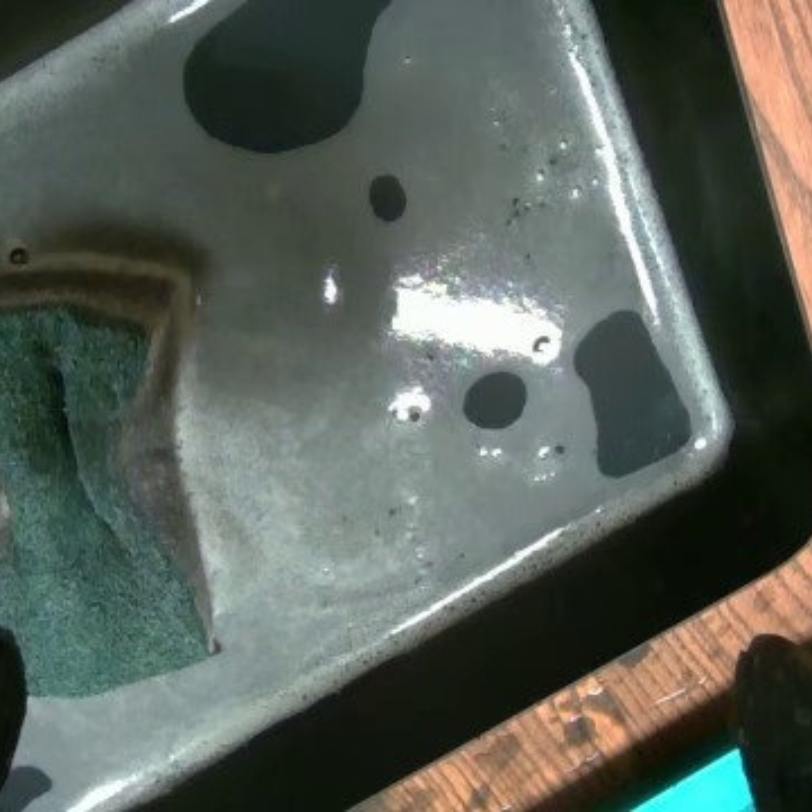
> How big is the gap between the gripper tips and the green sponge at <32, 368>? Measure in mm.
86 mm.
